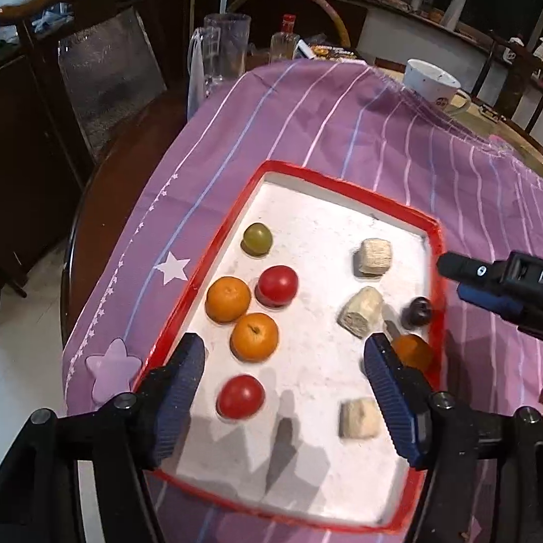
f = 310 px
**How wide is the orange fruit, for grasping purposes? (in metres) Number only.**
0.033

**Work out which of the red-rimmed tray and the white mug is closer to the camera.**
red-rimmed tray

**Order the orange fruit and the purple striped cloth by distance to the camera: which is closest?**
orange fruit

